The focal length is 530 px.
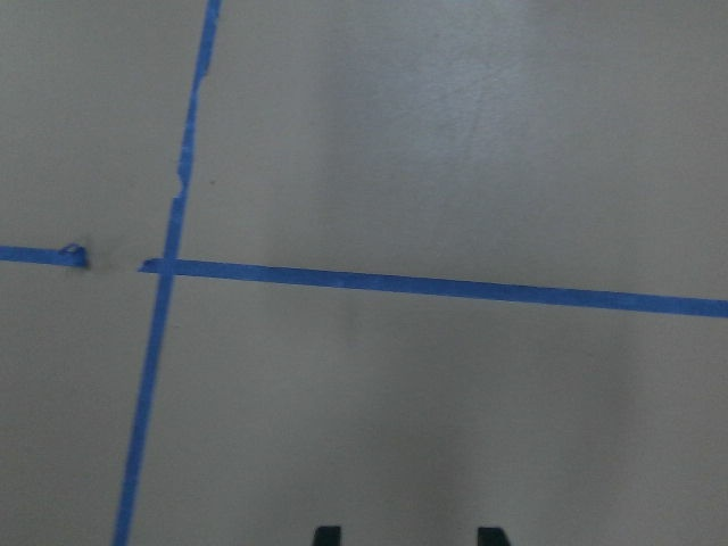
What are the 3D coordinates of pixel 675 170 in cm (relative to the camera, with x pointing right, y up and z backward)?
(18.6, 6.1, -31.5)

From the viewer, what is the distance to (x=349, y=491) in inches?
12.02

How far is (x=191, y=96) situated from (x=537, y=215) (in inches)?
9.38

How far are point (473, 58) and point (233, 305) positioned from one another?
8.62 inches

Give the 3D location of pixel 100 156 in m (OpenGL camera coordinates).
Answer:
(-0.177, 0.077, -0.352)

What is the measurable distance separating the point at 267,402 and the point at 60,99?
252mm

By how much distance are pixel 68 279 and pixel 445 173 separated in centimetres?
25.2

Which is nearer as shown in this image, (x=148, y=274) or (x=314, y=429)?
(x=314, y=429)

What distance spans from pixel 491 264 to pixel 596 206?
0.236 ft

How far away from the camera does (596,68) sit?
12.94 inches

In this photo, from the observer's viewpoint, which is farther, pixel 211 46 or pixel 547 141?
pixel 211 46

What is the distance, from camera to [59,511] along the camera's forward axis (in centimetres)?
31.9

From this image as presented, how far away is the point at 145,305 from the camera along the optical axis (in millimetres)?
333

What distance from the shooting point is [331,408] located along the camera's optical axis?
0.313m

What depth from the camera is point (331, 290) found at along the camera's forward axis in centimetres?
32.4

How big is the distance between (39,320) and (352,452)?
0.218m

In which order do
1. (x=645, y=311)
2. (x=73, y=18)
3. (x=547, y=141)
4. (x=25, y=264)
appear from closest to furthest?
(x=645, y=311)
(x=547, y=141)
(x=25, y=264)
(x=73, y=18)

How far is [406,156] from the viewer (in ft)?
1.088

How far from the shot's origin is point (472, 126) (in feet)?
1.085

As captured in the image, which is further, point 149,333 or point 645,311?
point 149,333

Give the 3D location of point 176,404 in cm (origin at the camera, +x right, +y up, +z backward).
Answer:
(-11.5, -8.2, -32.2)

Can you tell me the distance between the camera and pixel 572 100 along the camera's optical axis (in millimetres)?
327

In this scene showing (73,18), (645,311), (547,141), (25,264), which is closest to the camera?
(645,311)
